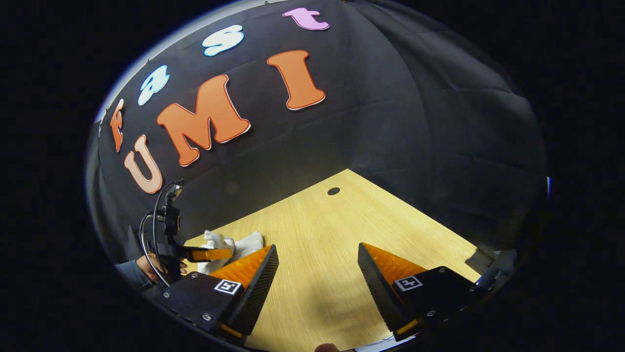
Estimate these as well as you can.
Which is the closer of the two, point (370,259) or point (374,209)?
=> Point (370,259).
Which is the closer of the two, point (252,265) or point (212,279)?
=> Point (212,279).
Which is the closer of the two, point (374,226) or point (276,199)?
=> Point (374,226).
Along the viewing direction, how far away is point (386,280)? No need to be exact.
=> 3in.
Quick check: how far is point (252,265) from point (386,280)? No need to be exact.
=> 4in.
